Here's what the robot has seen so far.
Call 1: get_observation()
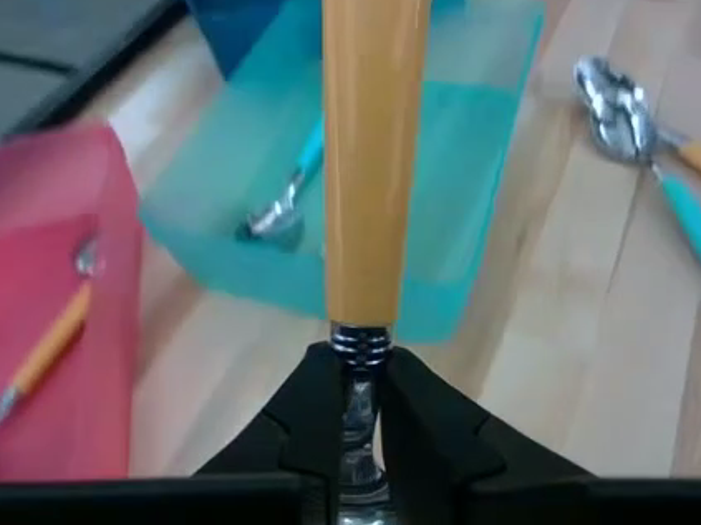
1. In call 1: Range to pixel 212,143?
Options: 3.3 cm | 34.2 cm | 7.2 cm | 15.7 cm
34.2 cm
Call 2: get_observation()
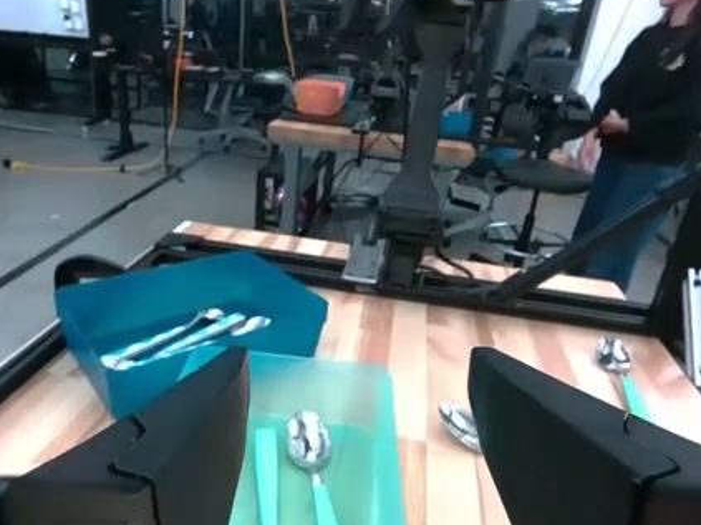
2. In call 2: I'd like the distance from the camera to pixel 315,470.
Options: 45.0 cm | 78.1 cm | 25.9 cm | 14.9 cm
45.0 cm
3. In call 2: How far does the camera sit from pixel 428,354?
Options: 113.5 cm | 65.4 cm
65.4 cm
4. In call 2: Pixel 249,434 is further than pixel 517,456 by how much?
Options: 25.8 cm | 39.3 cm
39.3 cm
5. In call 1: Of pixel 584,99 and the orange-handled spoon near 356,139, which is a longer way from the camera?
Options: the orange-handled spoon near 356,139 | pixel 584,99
pixel 584,99
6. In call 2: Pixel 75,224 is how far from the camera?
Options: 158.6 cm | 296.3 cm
296.3 cm
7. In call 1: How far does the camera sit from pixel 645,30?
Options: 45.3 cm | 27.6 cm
45.3 cm
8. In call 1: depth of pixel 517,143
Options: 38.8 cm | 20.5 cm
38.8 cm
